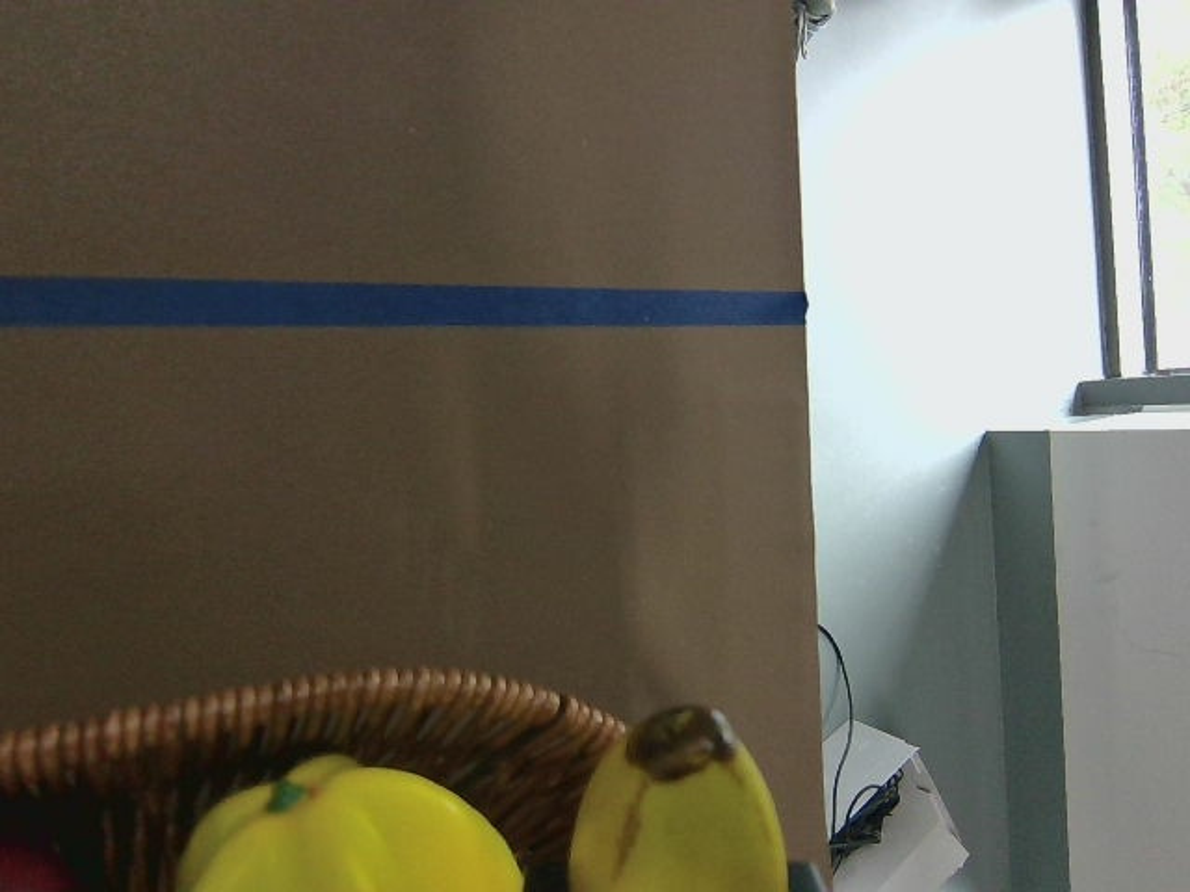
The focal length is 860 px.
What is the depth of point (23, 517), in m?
0.175
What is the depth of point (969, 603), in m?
1.291
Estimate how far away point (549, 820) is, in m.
0.193
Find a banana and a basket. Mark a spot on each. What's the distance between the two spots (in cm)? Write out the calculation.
Banana: pixel (675, 807), depth ≈ 12.3 cm
Basket: pixel (121, 785), depth ≈ 15.7 cm
Offset across the image ≈ 9.9 cm
Depth offset = 15.7 − 12.3 = 3.4 cm
Total distance = √(offset across the image² + depth offset²) = √(9.9² + 3.4²) = 10.5 cm
